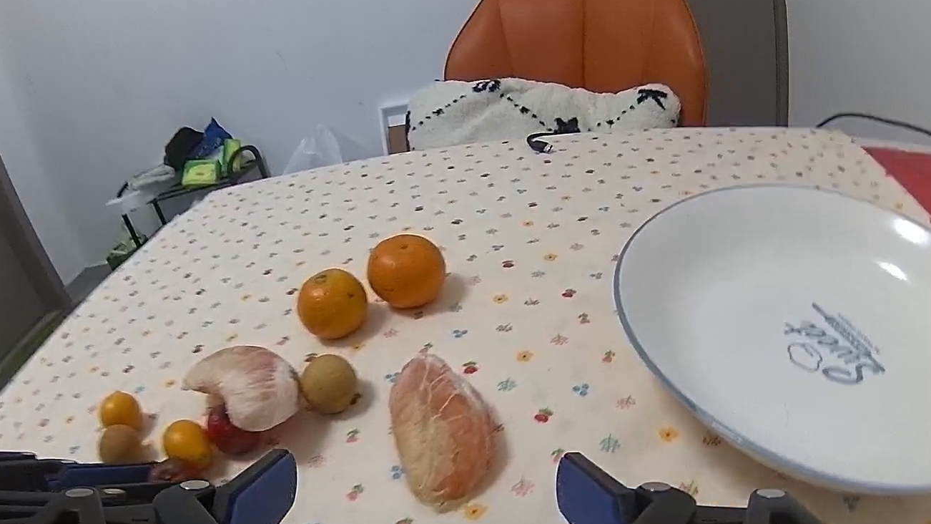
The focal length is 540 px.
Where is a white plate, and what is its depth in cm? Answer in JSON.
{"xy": [809, 321], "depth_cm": 21.1}
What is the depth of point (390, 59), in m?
1.616
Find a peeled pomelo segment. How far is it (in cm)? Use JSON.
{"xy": [443, 425], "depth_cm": 20.1}
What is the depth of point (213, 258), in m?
0.433
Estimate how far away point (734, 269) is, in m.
0.245
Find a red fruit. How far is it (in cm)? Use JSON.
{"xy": [232, 441], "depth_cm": 22.8}
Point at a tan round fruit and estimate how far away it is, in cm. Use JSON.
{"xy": [328, 383], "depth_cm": 23.7}
